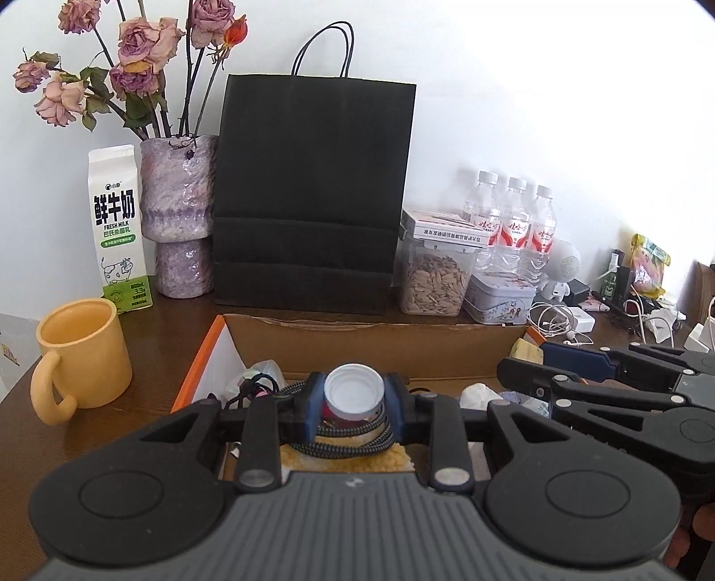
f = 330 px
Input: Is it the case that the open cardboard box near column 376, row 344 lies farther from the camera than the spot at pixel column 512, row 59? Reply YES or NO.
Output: NO.
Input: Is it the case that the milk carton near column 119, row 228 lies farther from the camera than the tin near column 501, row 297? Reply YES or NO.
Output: NO.
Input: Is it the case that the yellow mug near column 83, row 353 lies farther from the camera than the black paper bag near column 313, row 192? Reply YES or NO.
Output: NO.
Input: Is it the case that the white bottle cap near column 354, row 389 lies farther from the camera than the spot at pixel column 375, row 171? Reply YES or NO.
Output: NO.
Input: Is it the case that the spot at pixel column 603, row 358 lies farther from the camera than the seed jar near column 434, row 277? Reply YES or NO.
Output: NO.
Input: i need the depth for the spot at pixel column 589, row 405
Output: Approx. 10.5 centimetres.
